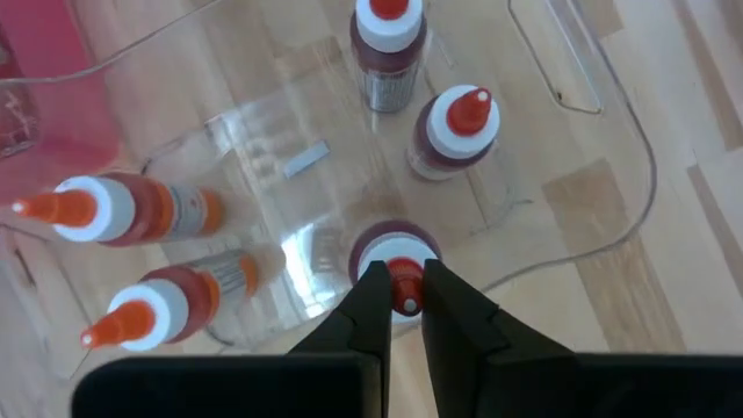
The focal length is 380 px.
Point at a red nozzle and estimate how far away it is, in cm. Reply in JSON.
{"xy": [468, 112], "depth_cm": 14.0}
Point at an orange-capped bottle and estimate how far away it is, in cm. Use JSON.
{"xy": [117, 209], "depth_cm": 15.5}
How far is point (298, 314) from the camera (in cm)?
24.8
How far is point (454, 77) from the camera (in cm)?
24.8
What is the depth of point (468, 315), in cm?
7.2
